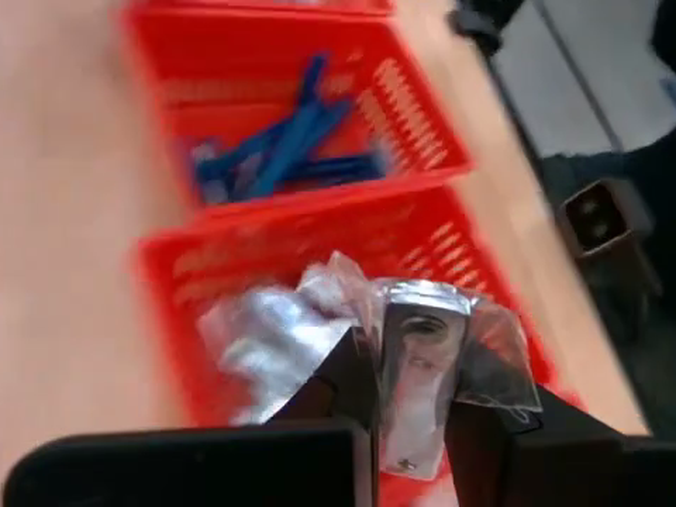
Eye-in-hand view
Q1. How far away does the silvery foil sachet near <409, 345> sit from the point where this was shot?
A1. 0.077 meters or so.

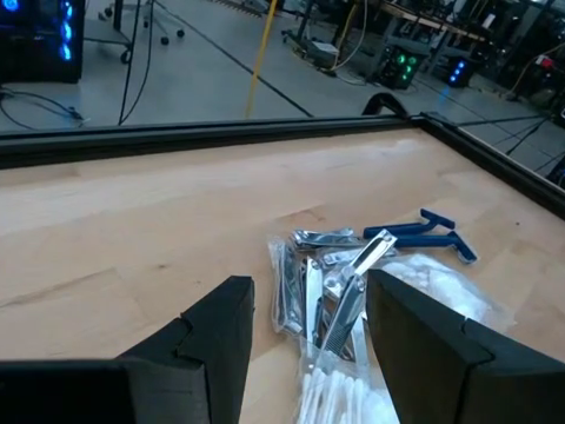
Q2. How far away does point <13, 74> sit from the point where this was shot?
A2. 1.908 meters or so.

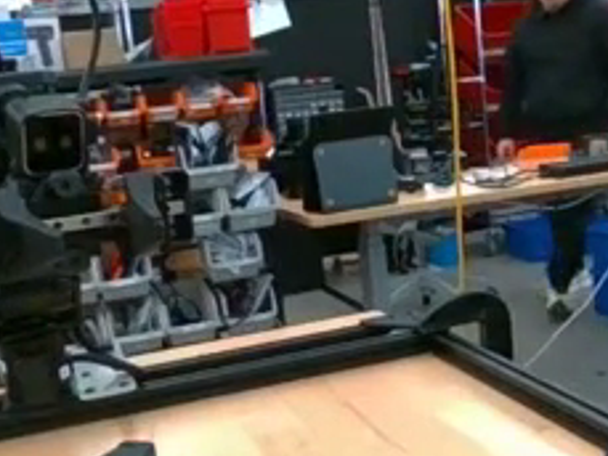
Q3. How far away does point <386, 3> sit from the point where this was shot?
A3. 5.068 meters or so.

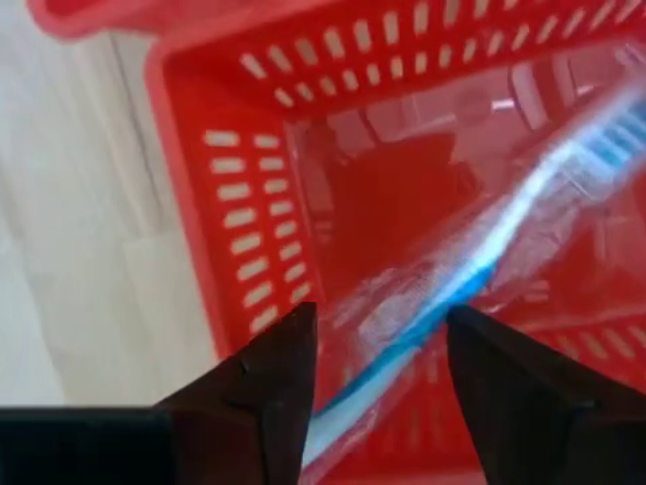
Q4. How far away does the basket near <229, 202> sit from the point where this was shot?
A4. 0.118 meters or so.

